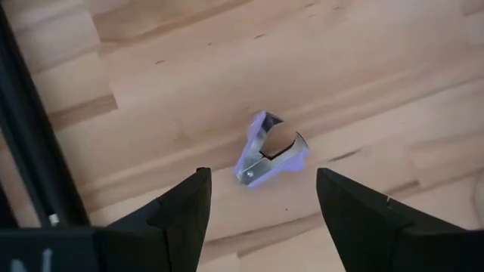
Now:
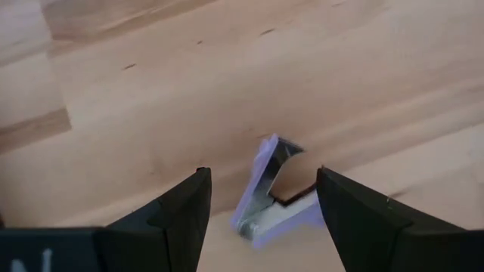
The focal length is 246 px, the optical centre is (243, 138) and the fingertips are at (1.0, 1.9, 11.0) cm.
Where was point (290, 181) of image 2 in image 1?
[274, 141]
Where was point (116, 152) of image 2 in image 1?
[151, 125]
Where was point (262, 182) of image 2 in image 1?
[254, 145]
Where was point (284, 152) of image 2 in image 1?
[270, 122]
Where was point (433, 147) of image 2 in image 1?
[378, 120]
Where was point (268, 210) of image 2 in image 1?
[259, 163]
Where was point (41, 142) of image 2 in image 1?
[96, 118]
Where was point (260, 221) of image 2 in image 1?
[254, 171]
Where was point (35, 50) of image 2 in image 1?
[88, 50]
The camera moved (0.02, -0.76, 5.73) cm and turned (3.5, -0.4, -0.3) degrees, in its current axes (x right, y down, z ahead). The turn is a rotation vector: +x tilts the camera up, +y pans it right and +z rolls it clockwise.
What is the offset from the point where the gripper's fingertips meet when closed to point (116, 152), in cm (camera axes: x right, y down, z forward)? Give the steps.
Match in image 1: (151, 125)
Lens distortion: small
Corrected for the turn = (151, 125) rotated by (-3.5, 0.4, 0.3) degrees = (153, 140)
Parallax in x = 153 − 116 = 37 px
Pixels from centre = 153 − 243 = -90 px
Depth = (focal length × move right − pixels from centre × move ahead) ÷ parallax = (246 × 0.02 − (-90) × 5.73) ÷ 37 = (4.92 − (-515.7)) ÷ 37 = 520.62 ÷ 37 = 14.1 cm
Right of the camera = (x − centre x) × depth ÷ focal length = (116 − 243) × 14.1 ÷ 246 = -7.3 cm
Down from the camera = (y − centre y) × depth ÷ focal length = (152 − 138) × 14.1 ÷ 246 = 0.8 cm
Offset = (right, down, depth) − fingertips = (-7.3, 0.8, 14.1) − (1.0, 1.9, 11.0) = (-8.3, -1.1, 3.1) cm
Would closing now pinch that exact spot? no
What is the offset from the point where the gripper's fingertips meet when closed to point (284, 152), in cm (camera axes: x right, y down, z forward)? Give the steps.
Match in image 1: (270, 122)
Lens distortion: small
Corrected for the turn = (270, 122) rotated by (-3.5, 0.4, 0.3) degrees = (272, 137)
Parallax in y = 137 − 152 = -15 px
Pixels from centre = 137 − 138 = -1 px
Depth = (focal length × move down − pixels from centre × move ahead) ÷ parallax = (246 × (-0.76) − (-1) × 5.73) ÷ (-15) = (-186.96 − (-5.73)) ÷ (-15) = -181.23 ÷ (-15) = 12.1 cm
Right of the camera = (x − centre x) × depth ÷ focal length = (284 − 243) × 12.1 ÷ 246 = 2.0 cm
Down from the camera = (y − centre y) × depth ÷ focal length = (152 − 138) × 12.1 ÷ 246 = 0.7 cm
Offset = (right, down, depth) − fingertips = (2.0, 0.7, 12.1) − (1.0, 1.9, 11.0) = (1.0, -1.2, 1.1) cm
Would closing now pinch that exact spot? no
